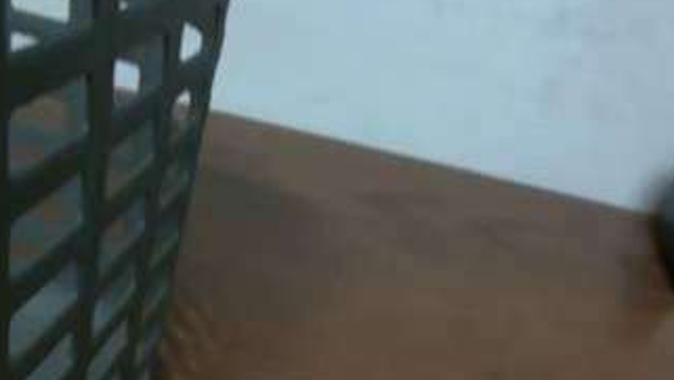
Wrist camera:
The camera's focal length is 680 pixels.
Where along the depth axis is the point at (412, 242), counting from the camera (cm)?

approx. 48.3cm

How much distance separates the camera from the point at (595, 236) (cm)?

approx. 54.9cm

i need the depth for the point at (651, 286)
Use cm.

approx. 49.4cm

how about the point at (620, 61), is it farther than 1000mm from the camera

no

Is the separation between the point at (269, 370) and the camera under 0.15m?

no

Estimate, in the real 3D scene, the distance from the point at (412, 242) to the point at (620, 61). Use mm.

approx. 237mm

